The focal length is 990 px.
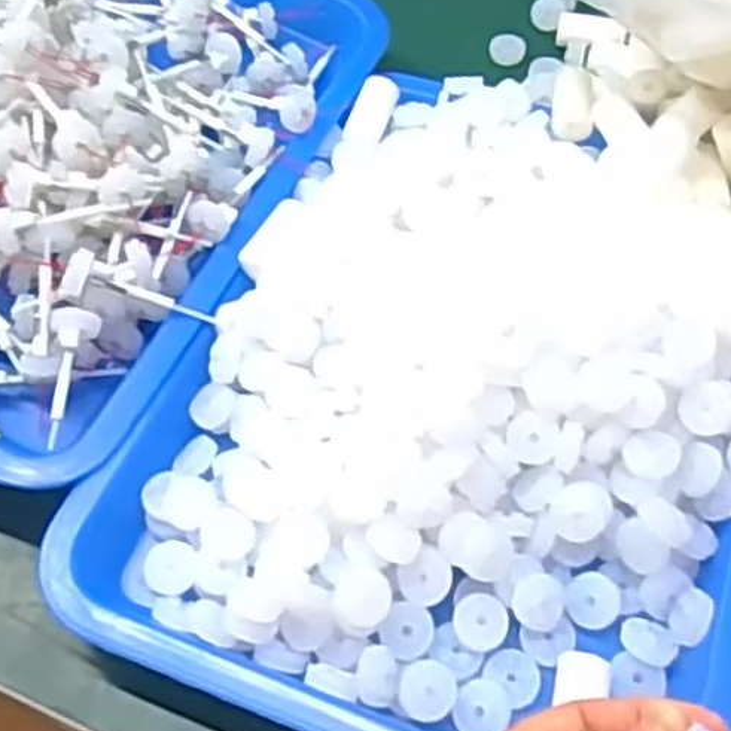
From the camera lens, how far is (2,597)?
0.42 metres

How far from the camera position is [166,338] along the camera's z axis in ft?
1.44

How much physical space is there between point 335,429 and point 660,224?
0.574 ft

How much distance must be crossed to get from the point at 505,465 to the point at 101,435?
0.549ft

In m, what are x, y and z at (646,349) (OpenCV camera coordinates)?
(0.112, -0.007, 0.393)

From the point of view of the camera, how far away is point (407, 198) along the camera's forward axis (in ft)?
1.55

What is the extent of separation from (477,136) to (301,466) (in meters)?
0.20

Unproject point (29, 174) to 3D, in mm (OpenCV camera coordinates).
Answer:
(-145, -82, 426)

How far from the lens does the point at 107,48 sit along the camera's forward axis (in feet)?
1.52

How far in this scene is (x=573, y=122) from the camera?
0.49 m

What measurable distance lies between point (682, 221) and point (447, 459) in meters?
0.16

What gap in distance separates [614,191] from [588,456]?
0.14m

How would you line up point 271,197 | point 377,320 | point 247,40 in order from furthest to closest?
point 247,40, point 271,197, point 377,320

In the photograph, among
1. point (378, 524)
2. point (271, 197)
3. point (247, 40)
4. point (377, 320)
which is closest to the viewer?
point (378, 524)

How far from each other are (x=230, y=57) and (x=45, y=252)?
0.16m

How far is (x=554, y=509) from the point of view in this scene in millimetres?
386

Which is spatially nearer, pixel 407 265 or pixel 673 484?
pixel 673 484

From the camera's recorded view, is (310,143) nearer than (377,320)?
No

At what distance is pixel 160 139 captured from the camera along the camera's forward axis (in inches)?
18.42

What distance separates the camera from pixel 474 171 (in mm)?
481

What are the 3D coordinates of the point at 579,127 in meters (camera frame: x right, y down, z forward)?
(0.107, -0.119, 0.485)

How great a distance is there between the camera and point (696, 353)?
15.36 inches

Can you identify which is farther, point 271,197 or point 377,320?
point 271,197
